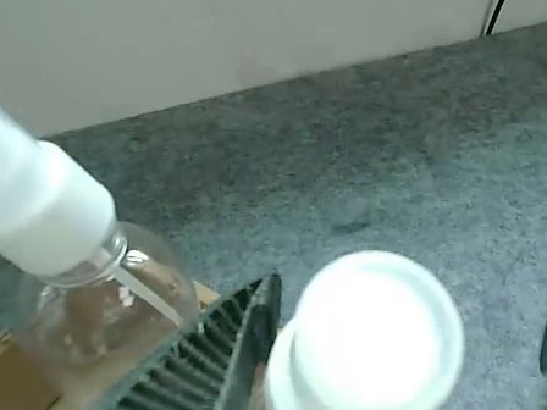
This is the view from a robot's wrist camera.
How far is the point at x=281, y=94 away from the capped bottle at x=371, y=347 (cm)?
29.5 cm
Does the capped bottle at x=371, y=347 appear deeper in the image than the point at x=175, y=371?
No
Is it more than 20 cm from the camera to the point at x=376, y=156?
Yes
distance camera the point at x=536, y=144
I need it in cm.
29.4 cm
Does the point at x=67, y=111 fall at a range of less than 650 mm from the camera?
Yes
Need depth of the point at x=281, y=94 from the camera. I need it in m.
0.341 m
